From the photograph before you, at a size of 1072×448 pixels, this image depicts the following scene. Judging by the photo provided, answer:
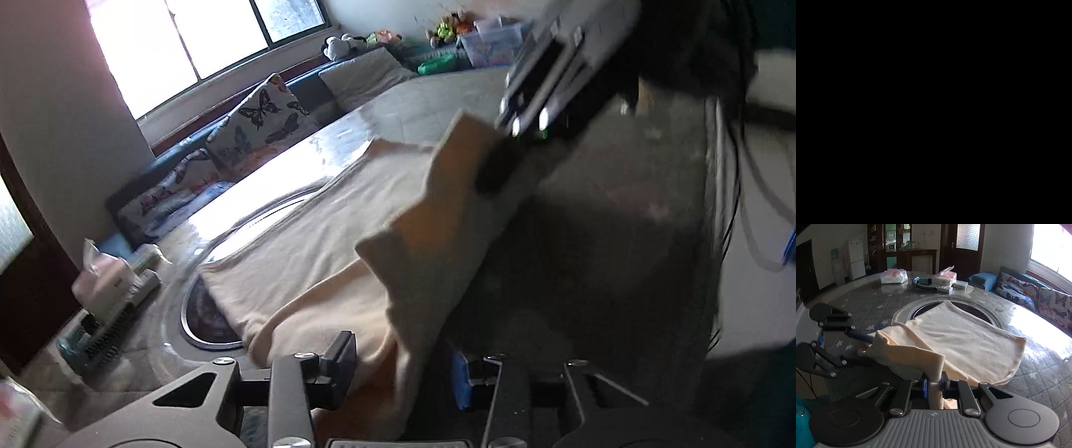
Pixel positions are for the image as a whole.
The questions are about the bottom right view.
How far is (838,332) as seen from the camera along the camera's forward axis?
11.78 inches

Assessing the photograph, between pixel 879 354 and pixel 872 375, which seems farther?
pixel 872 375

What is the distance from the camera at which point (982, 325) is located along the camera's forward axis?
1.114 ft

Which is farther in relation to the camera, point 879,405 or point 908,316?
point 908,316

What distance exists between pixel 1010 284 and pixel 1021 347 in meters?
1.663

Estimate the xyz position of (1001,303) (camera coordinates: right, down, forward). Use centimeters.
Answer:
(28.8, -17.4, 47.2)

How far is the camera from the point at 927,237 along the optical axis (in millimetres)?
2023

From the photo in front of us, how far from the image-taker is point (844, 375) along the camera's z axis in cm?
20.5

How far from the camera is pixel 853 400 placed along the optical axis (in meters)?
0.059

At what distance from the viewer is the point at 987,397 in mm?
68

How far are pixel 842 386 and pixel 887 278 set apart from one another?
564 mm

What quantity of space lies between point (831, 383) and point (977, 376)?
0.288 meters

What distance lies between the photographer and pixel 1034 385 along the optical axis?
198 millimetres

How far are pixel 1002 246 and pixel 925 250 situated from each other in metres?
1.373

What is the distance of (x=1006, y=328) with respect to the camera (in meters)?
0.339

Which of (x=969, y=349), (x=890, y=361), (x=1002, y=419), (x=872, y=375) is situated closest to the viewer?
(x=1002, y=419)

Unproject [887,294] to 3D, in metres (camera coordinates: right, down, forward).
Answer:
(-0.192, -0.209, 0.481)
